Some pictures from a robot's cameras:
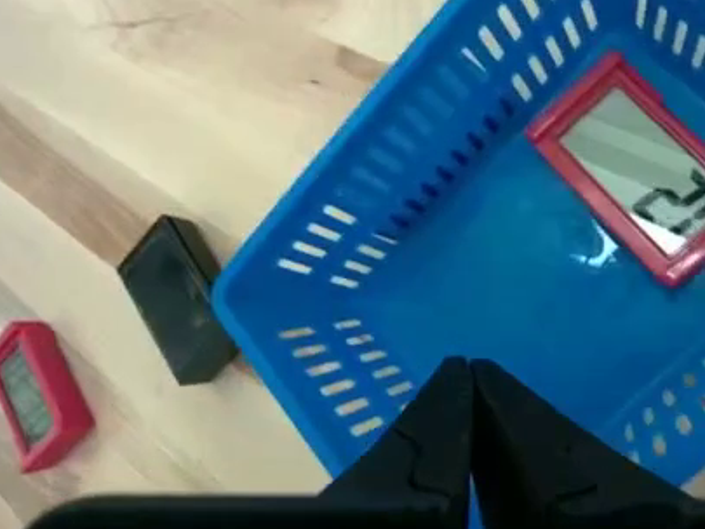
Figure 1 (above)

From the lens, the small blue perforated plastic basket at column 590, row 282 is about 171 mm away.
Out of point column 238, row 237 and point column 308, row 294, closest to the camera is point column 308, row 294.
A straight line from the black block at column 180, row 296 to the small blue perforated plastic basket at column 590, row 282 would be 155 mm long.
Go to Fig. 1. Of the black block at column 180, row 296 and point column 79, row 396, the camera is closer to the black block at column 180, row 296.
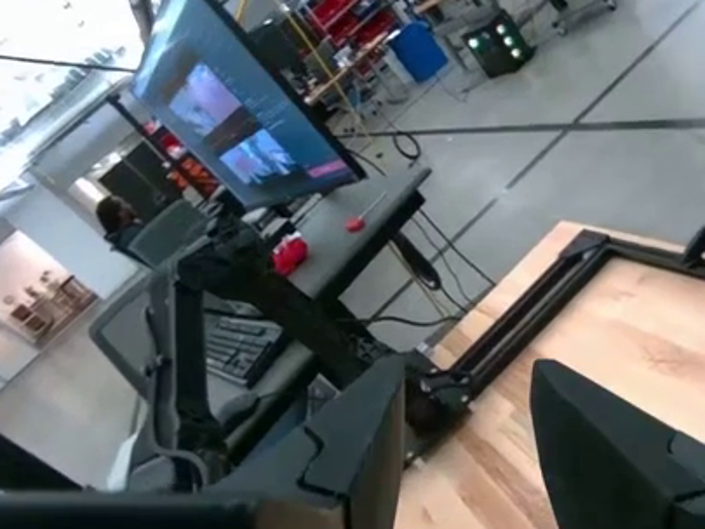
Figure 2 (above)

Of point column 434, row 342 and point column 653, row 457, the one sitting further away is point column 434, row 342.
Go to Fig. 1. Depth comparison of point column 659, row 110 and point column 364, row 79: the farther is point column 364, row 79.
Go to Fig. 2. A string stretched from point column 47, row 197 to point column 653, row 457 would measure 5819 mm.
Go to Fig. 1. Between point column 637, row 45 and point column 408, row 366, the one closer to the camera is point column 637, row 45.
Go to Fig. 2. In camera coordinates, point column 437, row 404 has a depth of 799 mm.
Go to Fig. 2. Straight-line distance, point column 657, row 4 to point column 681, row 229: 2805 mm.
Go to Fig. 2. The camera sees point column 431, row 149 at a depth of 5052 mm.
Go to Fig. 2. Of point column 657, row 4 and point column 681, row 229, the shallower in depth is point column 681, row 229.
